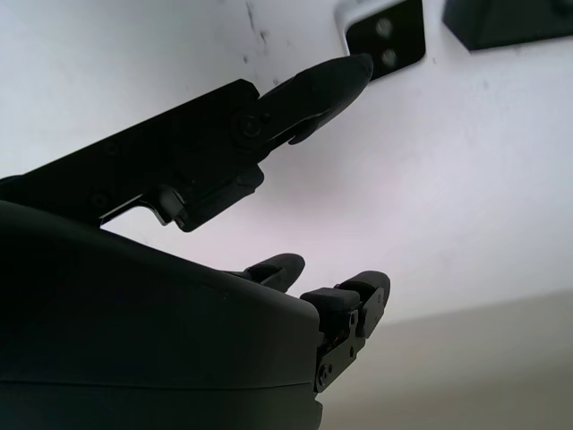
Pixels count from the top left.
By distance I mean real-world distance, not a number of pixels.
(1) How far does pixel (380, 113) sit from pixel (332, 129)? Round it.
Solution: roughly 3 centimeters
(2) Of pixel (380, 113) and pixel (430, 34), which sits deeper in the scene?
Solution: Looks like pixel (380, 113).
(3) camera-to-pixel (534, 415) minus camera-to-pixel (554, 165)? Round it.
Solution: Just about 28 centimeters.
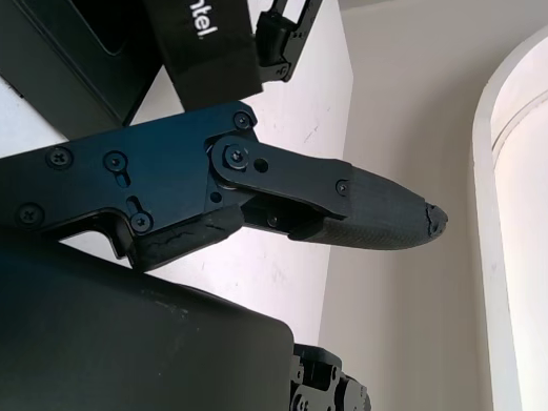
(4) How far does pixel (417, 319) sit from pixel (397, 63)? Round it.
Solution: roughly 60 centimeters
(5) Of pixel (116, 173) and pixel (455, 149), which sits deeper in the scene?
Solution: Looks like pixel (455, 149).
